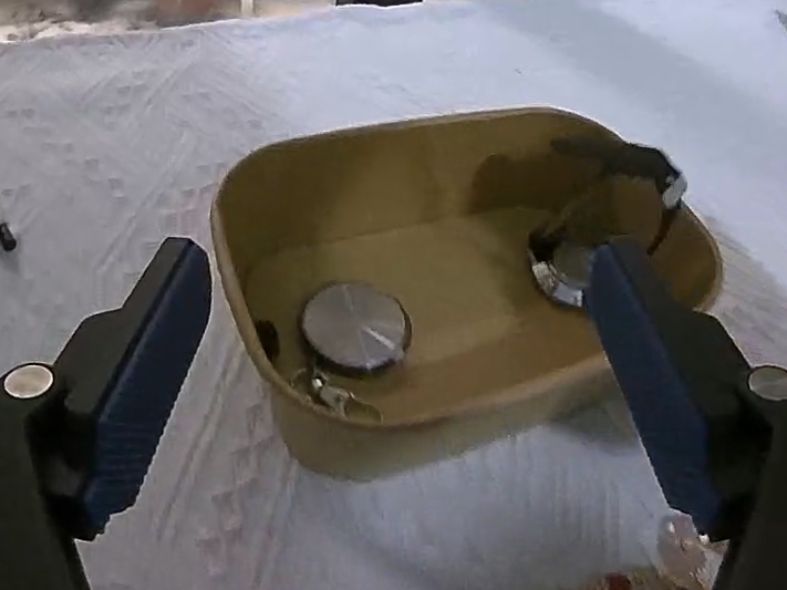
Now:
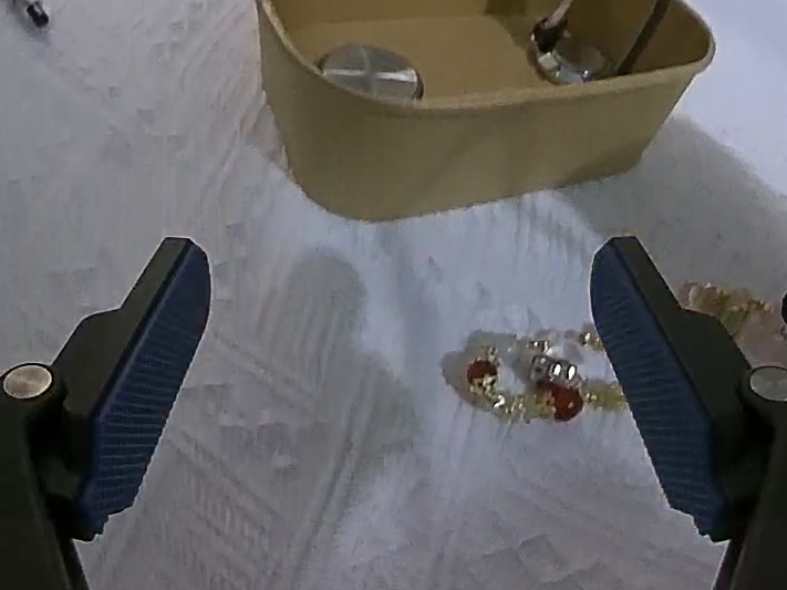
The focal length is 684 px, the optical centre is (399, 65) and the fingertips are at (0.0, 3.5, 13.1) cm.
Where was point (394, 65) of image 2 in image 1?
[379, 308]
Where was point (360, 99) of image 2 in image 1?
[335, 418]
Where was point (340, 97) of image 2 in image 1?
[314, 417]
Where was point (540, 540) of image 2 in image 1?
out of view
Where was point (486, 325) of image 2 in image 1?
[475, 589]
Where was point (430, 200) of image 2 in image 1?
[421, 456]
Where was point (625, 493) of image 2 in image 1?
out of view
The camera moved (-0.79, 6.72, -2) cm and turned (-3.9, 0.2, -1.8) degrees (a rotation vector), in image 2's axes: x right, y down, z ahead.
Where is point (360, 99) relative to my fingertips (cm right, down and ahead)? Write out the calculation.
In image 1: (335, 418)
Lens distortion: too large to triangulate
Estimated depth ≈ 17.6 cm
Right of the camera = (x − centre x) × depth ÷ focal length = (360 − 399) × 17.6 ÷ 684 = -1.0 cm
Down from the camera = (y − centre y) × depth ÷ focal length = (99 − 65) × 17.6 ÷ 684 = 0.9 cm
From the fingertips = (right, down, depth) − fingertips = (-1.0, 0.9, 17.6) − (0.0, 3.5, 13.1) = (-1.0, -2.6, 4.5) cm
Would the fingertips close on that exact spot? no
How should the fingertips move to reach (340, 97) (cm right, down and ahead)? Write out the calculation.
In image 1: (314, 417)
Lens distortion: too large to triangulate
Estimated depth ≈ 17.9 cm
Right of the camera = (x − centre x) × depth ÷ focal length = (340 − 399) × 17.9 ÷ 684 = -1.5 cm
Down from the camera = (y − centre y) × depth ÷ focal length = (97 − 65) × 17.9 ÷ 684 = 0.8 cm
From the fingertips = (right, down, depth) − fingertips = (-1.5, 0.8, 17.9) − (0.0, 3.5, 13.1) = (-1.5, -2.7, 4.8) cm
Would the fingertips close on that exact spot? no
